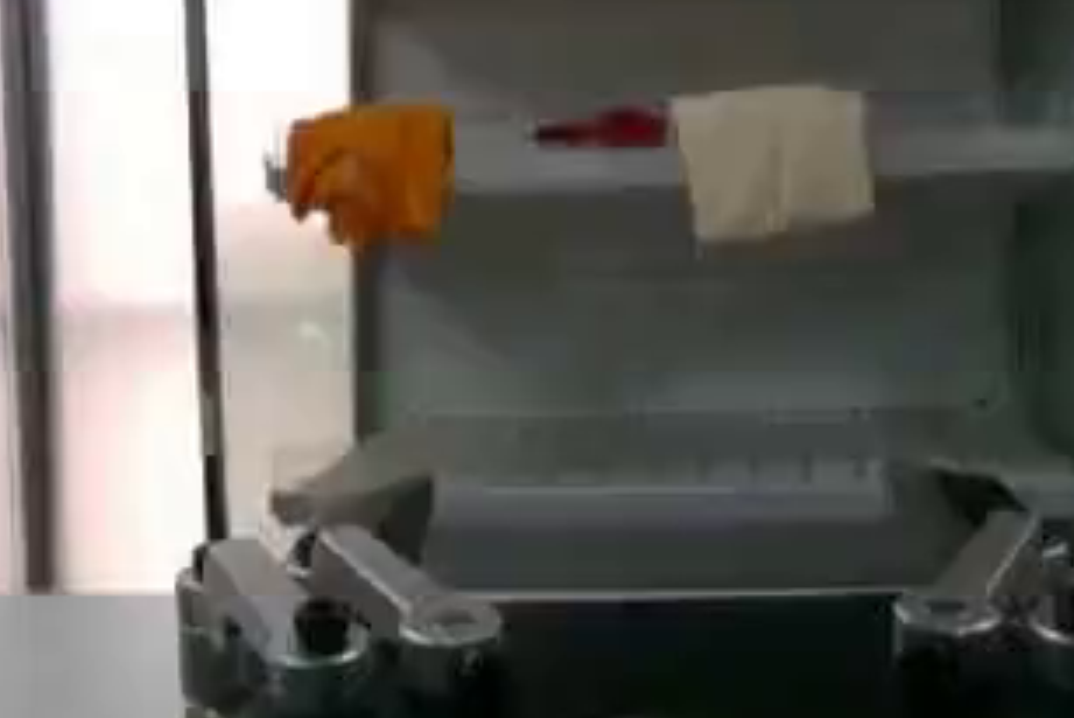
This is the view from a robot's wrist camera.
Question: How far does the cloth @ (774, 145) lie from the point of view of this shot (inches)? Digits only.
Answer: 48.2

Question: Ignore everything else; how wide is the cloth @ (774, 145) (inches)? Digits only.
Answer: 7.5

